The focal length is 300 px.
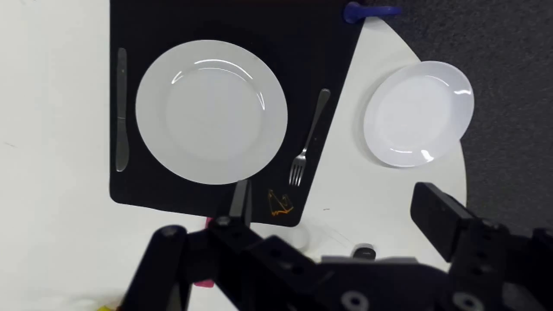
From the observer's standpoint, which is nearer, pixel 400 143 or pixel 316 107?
pixel 316 107

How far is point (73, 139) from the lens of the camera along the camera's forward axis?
0.500 m

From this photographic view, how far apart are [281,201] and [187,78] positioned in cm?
28.2

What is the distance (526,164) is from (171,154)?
1.513 metres

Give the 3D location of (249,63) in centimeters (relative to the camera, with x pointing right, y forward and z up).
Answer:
(-3.4, 44.6, 13.8)

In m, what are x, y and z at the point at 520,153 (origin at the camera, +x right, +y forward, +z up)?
(1.070, 1.273, 0.006)

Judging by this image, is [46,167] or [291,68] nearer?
[291,68]

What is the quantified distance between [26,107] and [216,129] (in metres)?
0.303

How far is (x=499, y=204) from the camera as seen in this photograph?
4.524 feet

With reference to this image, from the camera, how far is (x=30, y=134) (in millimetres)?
492

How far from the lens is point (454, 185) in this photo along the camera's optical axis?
58.8cm

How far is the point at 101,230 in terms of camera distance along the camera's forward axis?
579 millimetres

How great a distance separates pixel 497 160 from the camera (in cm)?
128.0

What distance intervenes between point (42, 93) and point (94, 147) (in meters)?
0.110

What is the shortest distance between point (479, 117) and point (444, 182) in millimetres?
806

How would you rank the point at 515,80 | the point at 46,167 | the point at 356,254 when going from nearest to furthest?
1. the point at 46,167
2. the point at 356,254
3. the point at 515,80

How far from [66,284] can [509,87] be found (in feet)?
5.071

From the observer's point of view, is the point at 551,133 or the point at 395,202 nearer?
the point at 395,202

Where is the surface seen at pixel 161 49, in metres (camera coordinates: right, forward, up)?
(-0.167, 0.449, 0.161)

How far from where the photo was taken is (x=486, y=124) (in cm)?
120.4

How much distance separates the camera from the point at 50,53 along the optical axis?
1.456 feet

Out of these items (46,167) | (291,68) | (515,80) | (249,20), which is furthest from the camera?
(515,80)

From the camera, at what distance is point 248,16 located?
0.438 meters
